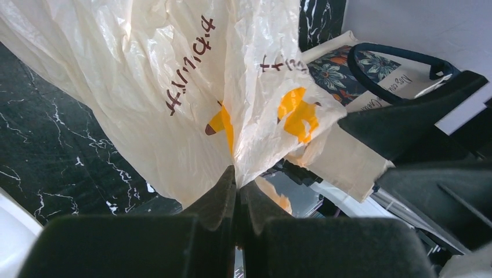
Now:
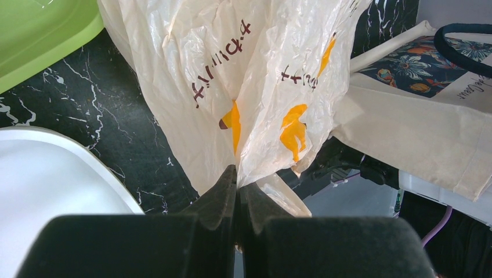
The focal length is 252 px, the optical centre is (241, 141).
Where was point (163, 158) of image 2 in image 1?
[71, 158]
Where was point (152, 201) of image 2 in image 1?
[58, 203]
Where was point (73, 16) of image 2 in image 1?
out of view
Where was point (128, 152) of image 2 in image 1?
[23, 153]
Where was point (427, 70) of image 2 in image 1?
[342, 82]
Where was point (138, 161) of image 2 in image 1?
[38, 162]
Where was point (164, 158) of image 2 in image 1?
[71, 158]
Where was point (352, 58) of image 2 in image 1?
hidden
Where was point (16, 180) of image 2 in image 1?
out of view
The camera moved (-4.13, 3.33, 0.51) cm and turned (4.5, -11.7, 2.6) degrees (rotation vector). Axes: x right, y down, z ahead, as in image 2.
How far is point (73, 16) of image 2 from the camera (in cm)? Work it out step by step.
Same point in image 1: out of view, so can't triangulate
Depth by eye ≈ 22.0 cm
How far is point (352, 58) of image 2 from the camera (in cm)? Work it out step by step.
Same point in image 1: hidden, so can't triangulate
Depth by eye ≈ 47.9 cm
